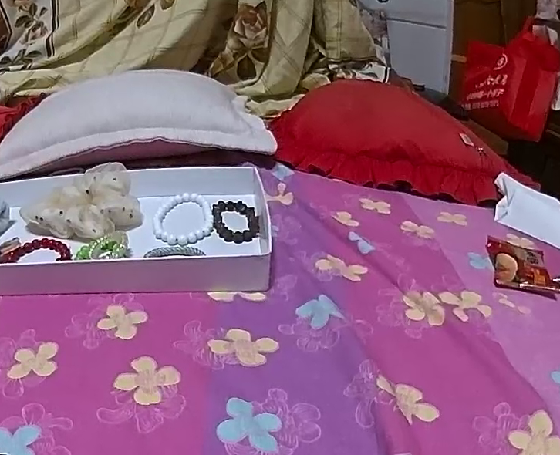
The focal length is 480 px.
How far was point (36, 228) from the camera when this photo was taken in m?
0.462

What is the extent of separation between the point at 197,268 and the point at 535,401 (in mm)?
264

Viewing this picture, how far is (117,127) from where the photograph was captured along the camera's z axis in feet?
1.993

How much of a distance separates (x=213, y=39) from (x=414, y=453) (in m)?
1.080

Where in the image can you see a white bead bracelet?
[182, 221]

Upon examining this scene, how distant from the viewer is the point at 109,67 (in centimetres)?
102.5

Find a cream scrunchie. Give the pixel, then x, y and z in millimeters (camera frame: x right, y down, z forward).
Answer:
[86,207], at (-188, -24, 442)

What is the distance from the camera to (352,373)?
287 millimetres

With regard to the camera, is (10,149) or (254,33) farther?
(254,33)

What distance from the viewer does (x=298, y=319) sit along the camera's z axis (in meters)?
0.342

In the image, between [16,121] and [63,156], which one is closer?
[63,156]

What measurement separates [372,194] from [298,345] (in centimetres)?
30.8

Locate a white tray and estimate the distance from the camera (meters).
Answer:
(82, 279), 0.354 meters

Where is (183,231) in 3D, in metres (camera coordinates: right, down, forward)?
(-0.094, 0.003, 0.459)

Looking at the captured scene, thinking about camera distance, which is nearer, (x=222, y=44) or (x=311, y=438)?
(x=311, y=438)

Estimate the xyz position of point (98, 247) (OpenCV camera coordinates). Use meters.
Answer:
(-0.164, 0.015, 0.410)

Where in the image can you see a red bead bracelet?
[43,250]

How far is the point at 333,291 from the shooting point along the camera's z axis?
1.235ft

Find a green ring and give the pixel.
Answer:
(105, 248)

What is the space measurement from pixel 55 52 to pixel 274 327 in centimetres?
103.9

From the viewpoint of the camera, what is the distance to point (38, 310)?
33.5cm

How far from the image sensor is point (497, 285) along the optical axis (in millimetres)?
405

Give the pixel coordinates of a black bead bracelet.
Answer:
(237, 221)
